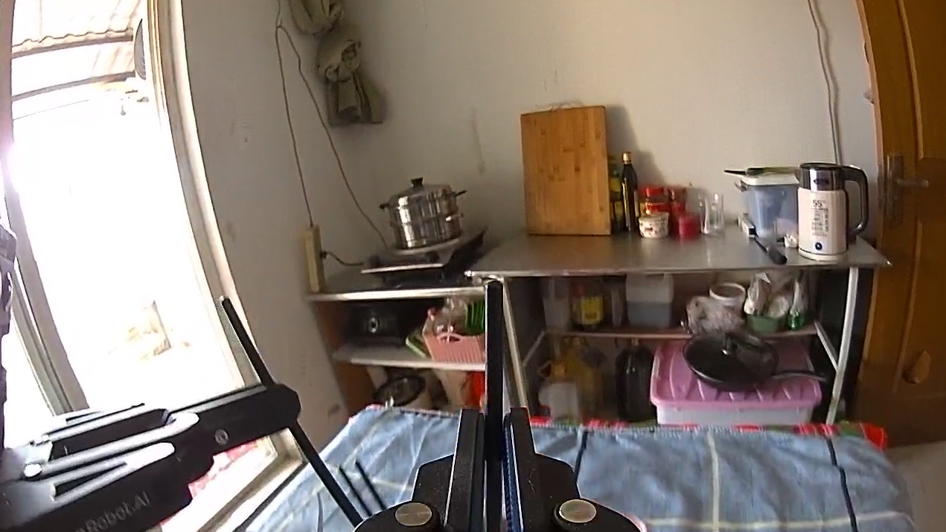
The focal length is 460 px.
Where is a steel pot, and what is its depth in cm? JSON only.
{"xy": [423, 216], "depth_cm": 147.2}
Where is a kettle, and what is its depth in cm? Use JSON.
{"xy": [824, 225], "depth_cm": 89.9}
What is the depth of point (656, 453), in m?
0.515
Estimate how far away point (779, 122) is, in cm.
119.5
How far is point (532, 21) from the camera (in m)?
1.387
